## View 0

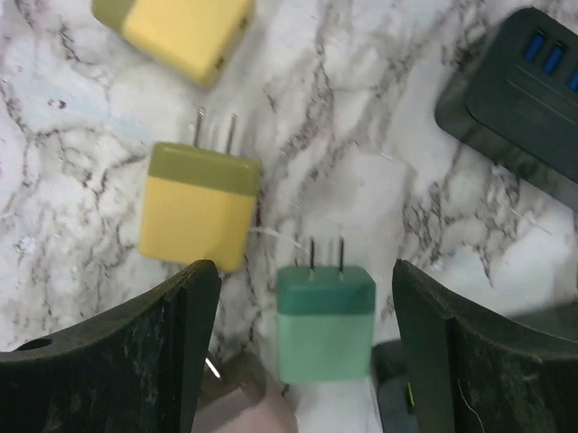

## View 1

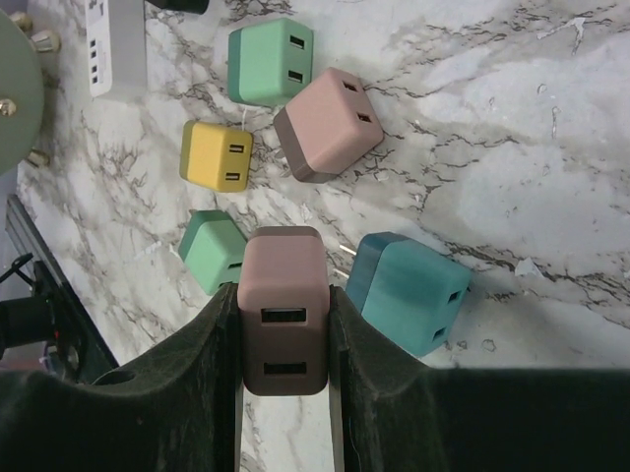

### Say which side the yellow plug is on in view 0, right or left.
Left.

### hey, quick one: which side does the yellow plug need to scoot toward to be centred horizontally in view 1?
Right.

